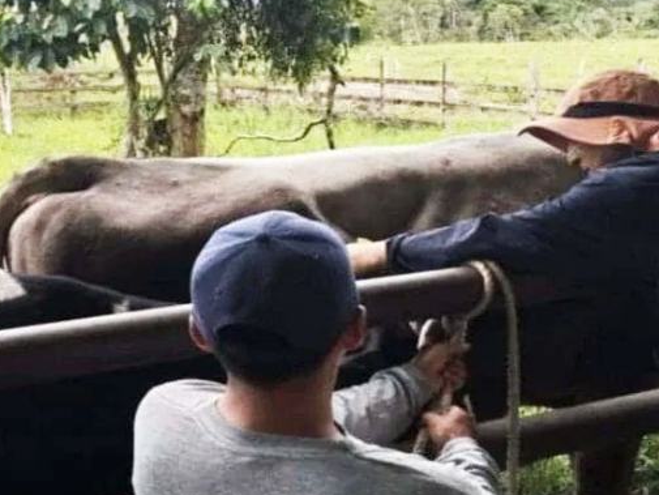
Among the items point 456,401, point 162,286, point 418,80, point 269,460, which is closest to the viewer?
point 269,460

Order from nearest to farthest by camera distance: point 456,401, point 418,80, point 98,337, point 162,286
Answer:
point 98,337
point 456,401
point 162,286
point 418,80

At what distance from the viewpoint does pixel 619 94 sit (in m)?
2.18

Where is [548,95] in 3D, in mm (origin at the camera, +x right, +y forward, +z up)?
(2474, 14517, 1708)

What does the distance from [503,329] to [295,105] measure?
11.9 meters

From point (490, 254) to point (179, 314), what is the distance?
1.77 feet

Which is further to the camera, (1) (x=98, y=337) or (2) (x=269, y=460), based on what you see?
(1) (x=98, y=337)

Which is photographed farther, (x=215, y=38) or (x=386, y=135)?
(x=386, y=135)

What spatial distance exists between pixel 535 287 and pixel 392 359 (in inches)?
10.5

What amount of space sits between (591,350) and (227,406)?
185cm

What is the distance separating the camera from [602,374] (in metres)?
3.11

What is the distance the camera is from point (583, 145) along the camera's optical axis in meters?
2.18

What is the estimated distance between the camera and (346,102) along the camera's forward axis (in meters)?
15.9

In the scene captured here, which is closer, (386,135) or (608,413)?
(608,413)

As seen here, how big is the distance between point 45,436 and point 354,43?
6594 mm

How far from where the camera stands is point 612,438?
2.33m

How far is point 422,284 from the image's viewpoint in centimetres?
188

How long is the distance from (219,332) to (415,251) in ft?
2.74

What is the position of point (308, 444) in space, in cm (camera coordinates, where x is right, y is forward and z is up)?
(-2, 129, -20)

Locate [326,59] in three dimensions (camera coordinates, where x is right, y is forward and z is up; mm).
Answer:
(-18, 8521, 1249)

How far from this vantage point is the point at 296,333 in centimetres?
127

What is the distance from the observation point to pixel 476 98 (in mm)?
15583

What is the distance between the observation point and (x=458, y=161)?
11.3 feet
